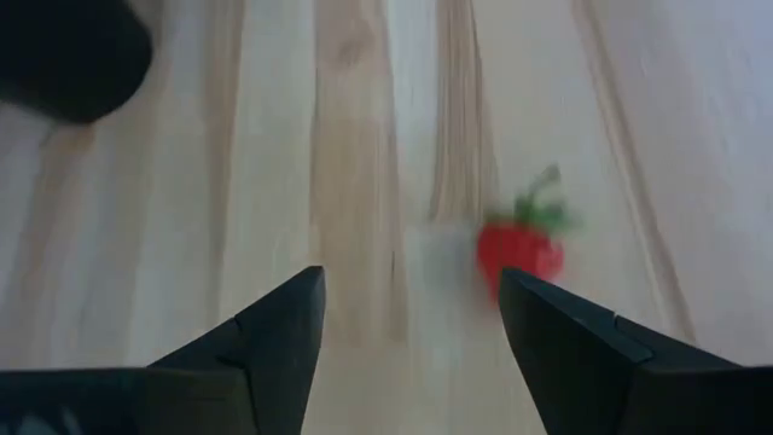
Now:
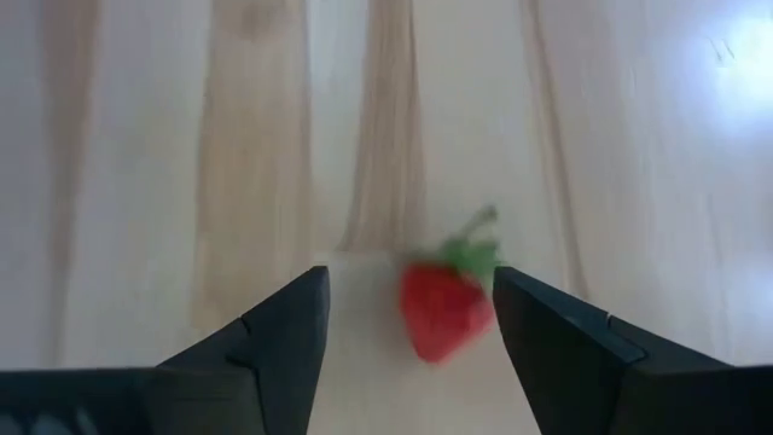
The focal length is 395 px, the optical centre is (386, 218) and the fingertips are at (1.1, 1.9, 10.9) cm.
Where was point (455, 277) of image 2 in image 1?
[526, 229]
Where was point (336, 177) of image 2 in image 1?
[419, 171]
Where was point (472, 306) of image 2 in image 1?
[540, 252]
